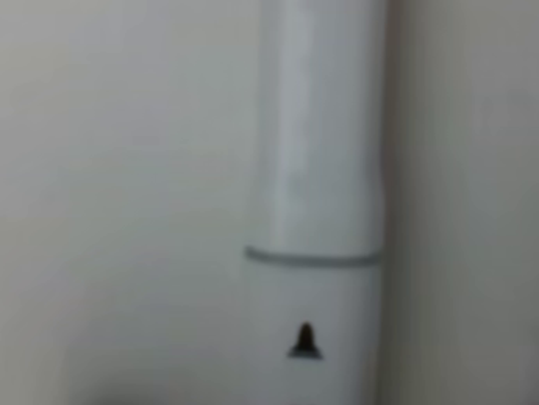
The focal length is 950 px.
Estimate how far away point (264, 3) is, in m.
0.106
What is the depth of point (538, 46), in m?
0.113
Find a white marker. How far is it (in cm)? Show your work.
Position in the image: (314, 316)
Opposite edges: (245, 251), (384, 257)
Size in pixels = sqrt((384 - 245)**2 + (257 - 251)**2) = 139 px
Physical size ~ 1.6 cm
Depth = focal length * physical size / size in pixels = 950 * 1.6 / 139 = 10.9 cm
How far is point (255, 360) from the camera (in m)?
0.114
